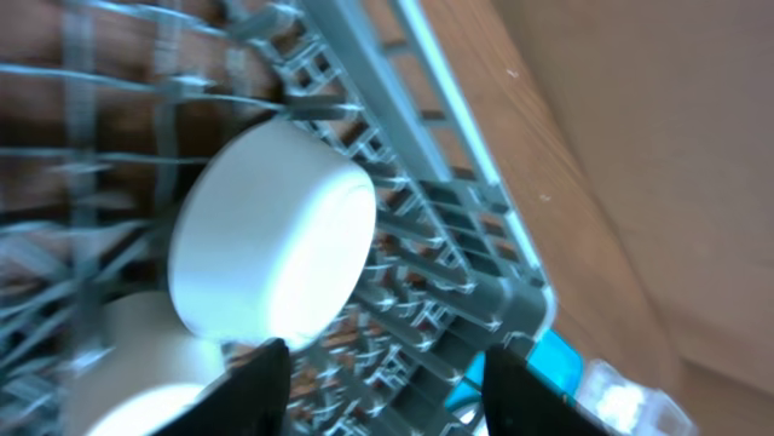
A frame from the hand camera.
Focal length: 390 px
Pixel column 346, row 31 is 3.2 cm above the counter.
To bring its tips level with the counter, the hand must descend 20.0 cm.
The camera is 26.9 cm above the counter.
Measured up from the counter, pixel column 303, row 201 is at 11.1 cm.
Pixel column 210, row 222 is 8.6 cm above the counter.
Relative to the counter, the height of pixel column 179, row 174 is 0.0 cm.
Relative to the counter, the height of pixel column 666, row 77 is 12.8 cm.
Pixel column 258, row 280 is 10.9 cm above the counter.
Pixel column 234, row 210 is 9.3 cm above the counter.
